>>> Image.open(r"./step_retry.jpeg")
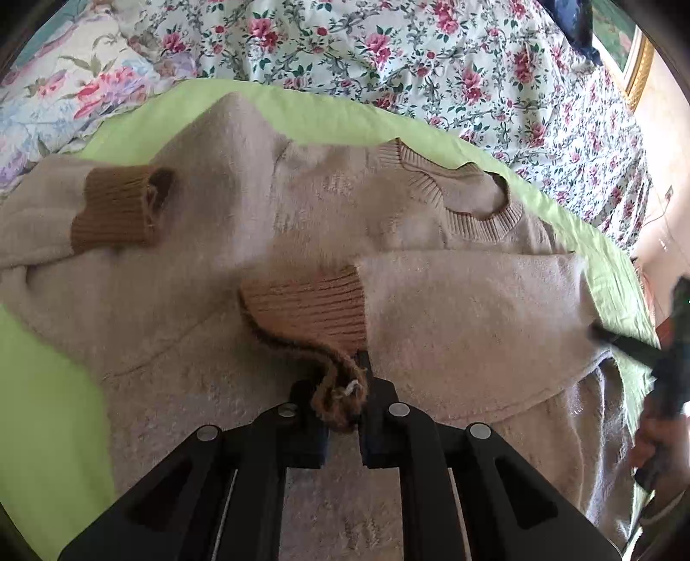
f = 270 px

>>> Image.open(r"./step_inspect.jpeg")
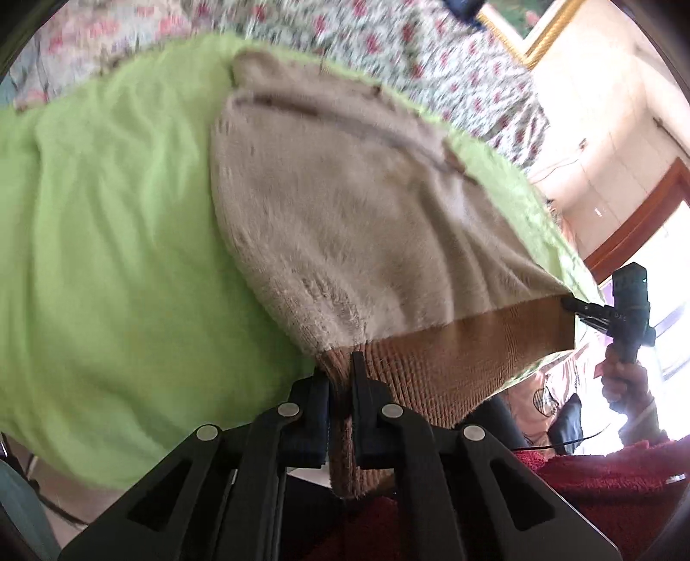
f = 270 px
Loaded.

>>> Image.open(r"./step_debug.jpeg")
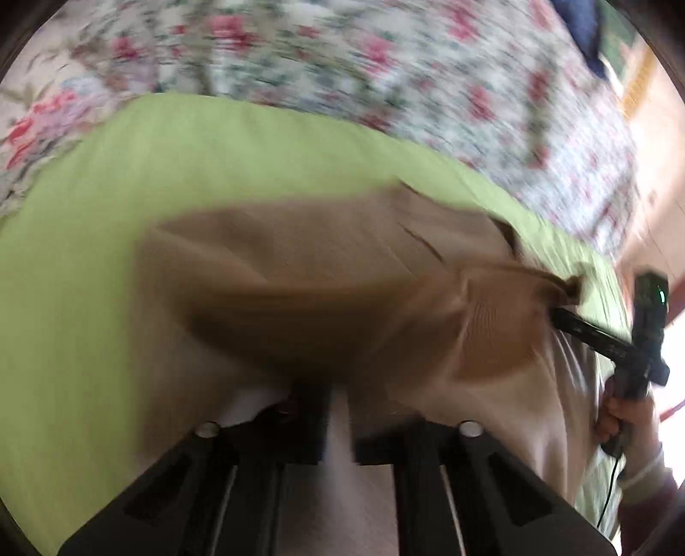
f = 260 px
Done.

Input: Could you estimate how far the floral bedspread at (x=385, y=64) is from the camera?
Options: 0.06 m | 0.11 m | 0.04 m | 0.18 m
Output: 0.18 m
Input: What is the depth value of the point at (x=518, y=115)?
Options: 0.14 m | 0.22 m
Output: 0.22 m
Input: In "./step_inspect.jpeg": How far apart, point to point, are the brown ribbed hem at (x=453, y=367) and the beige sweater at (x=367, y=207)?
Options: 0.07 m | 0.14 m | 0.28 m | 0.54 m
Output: 0.14 m
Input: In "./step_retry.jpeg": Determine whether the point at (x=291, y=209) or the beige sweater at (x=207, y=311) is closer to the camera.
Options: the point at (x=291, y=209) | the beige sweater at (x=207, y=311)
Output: the beige sweater at (x=207, y=311)
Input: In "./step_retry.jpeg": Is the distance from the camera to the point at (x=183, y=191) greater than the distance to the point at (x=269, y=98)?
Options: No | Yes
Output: No
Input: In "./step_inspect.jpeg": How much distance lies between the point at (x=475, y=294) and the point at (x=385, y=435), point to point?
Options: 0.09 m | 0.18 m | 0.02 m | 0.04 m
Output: 0.18 m
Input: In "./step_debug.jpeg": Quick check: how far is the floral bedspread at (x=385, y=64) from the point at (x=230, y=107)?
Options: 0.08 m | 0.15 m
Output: 0.15 m
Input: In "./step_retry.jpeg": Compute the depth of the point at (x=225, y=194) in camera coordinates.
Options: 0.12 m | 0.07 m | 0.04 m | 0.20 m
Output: 0.12 m
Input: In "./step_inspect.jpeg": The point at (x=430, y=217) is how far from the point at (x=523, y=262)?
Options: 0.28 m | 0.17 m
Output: 0.17 m
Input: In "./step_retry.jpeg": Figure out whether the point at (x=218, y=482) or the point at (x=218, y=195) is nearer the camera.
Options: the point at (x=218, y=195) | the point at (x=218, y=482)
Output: the point at (x=218, y=482)
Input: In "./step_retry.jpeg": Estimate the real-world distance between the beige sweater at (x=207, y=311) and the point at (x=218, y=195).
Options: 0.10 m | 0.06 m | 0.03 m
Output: 0.06 m
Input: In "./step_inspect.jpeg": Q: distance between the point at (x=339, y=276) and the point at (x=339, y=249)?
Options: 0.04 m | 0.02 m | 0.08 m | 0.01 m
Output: 0.02 m
